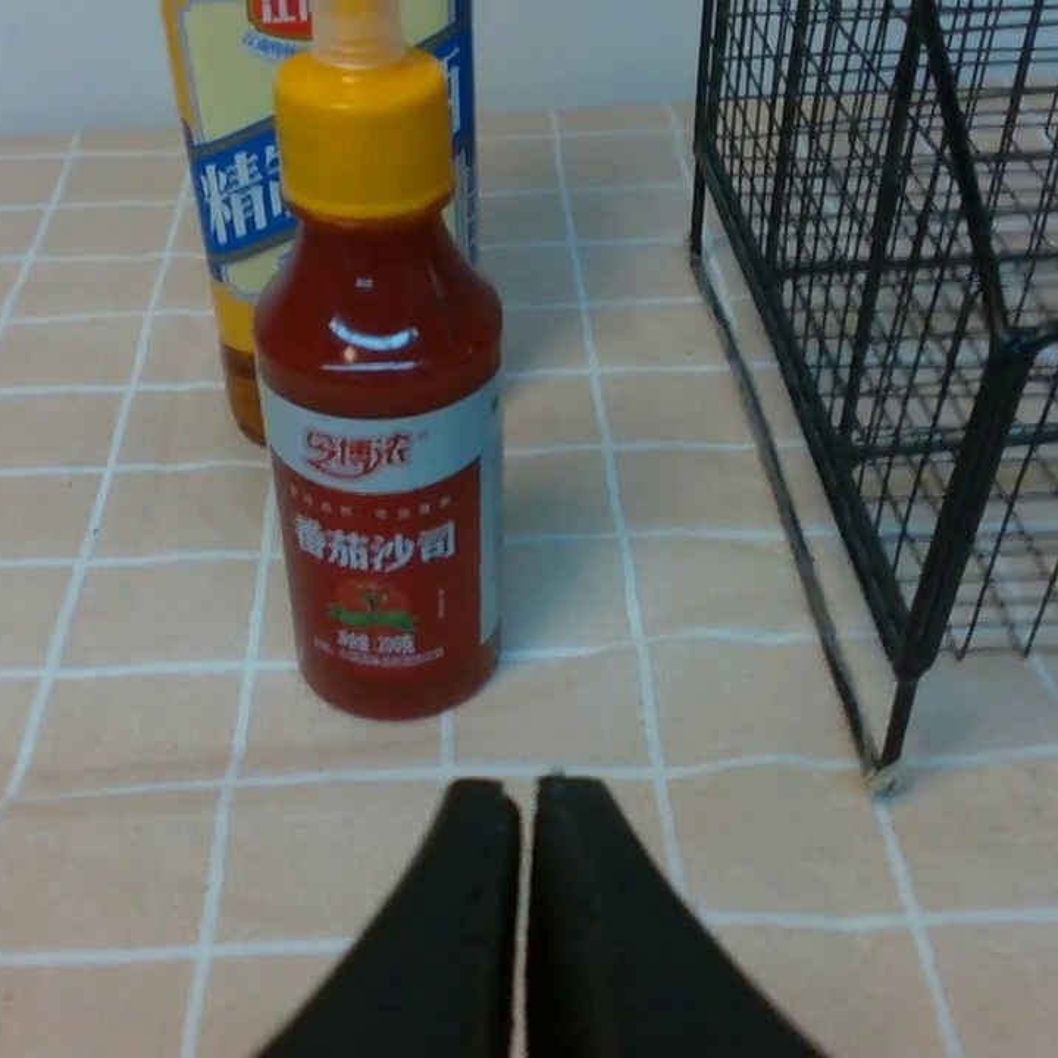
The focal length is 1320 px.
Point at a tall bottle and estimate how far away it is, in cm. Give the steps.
Position in the image: (381, 310)
Endpoints: (257, 359), (500, 359)
Size in the image = 500 − 257 = 243 px
Real size ≈ 4.7 cm
Depth = focal length × real size / size in the image = 1320 × 4.7 / 243 = 25.5 cm
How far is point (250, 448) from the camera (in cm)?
38.9
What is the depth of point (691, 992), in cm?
8.1
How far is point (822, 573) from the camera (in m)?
0.346
